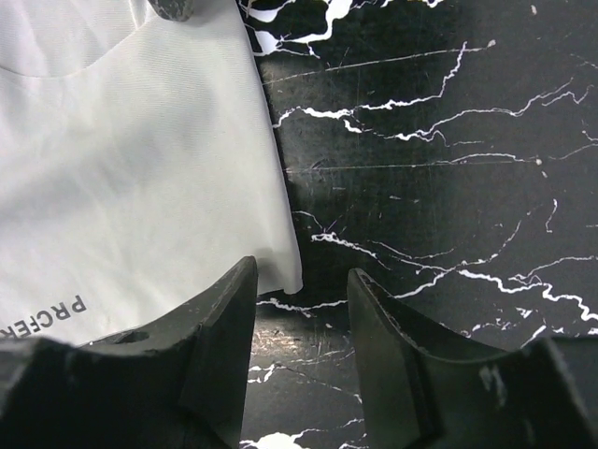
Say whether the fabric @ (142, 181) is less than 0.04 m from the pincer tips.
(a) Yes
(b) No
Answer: b
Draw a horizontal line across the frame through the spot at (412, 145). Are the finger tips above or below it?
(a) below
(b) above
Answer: a
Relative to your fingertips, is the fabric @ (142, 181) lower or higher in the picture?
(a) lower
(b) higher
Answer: b
